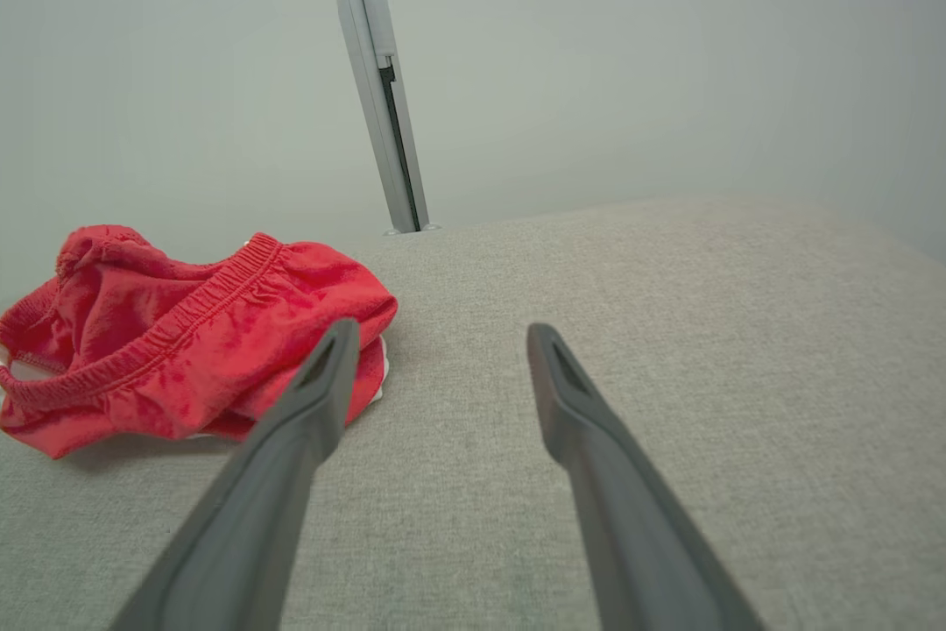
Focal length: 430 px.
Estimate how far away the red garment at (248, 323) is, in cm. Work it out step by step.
True size ~ 20.3 cm
Edge pixels: (7, 349), (396, 308)
Size in pixels = sqrt((396 - 7)**2 + (349 - 308)**2) = 391 px
Distance from the camera = focal length * true size / size in pixels = 430 * 20.3 / 391 = 22.3 cm
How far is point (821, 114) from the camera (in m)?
0.588
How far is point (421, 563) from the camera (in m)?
0.166
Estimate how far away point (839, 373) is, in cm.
20.6
